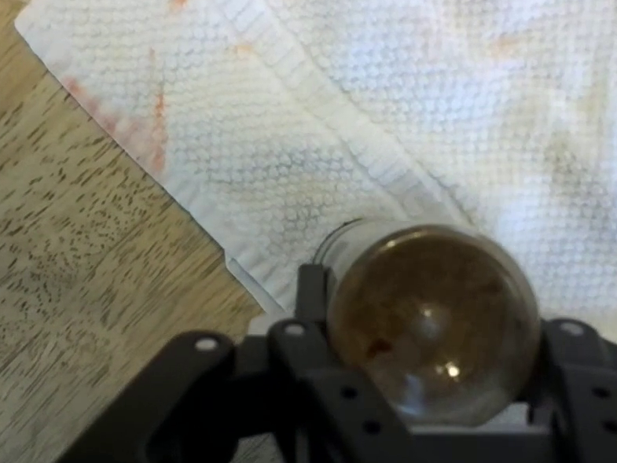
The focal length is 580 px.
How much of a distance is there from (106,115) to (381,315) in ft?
0.459

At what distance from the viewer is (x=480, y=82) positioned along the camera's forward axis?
0.724 feet

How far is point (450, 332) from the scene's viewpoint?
0.137 meters

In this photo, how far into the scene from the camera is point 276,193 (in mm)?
222

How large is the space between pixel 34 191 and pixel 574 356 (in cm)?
19.5

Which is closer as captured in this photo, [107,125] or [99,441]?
[99,441]

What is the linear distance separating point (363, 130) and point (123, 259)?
107 millimetres

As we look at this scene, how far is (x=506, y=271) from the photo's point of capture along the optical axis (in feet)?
0.452

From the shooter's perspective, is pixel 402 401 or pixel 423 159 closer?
pixel 402 401

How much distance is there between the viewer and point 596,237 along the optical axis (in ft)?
0.752

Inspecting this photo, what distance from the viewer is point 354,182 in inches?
8.78

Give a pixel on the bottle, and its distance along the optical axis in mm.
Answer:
[431,313], 137 mm

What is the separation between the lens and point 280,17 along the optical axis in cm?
21.5

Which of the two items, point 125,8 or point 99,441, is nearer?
point 99,441

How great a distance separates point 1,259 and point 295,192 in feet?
0.389

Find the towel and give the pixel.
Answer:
(531, 125)

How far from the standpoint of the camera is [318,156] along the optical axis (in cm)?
22.1

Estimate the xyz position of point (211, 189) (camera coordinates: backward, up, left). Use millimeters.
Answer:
(-221, 16, 38)

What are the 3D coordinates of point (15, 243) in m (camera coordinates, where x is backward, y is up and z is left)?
(-0.223, -0.005, 0.115)
